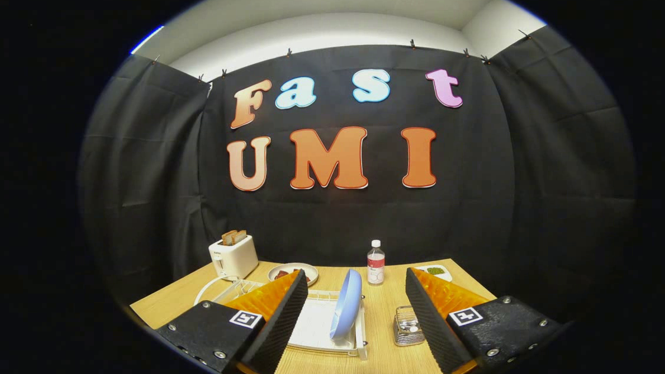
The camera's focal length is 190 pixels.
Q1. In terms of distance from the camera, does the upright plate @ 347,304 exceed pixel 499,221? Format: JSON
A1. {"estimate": false}

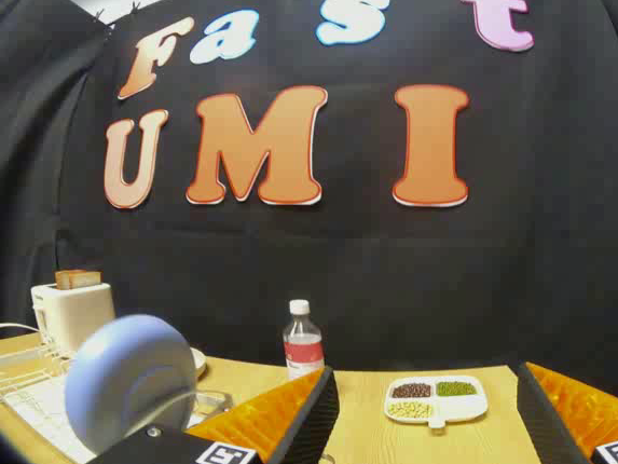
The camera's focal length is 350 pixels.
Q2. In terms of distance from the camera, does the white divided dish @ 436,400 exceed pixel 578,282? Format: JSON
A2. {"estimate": false}

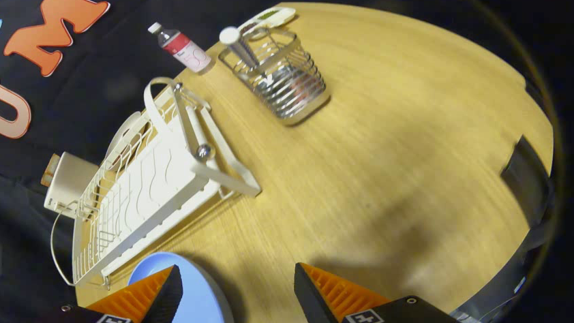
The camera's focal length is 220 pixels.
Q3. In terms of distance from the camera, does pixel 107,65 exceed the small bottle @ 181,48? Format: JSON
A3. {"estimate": true}

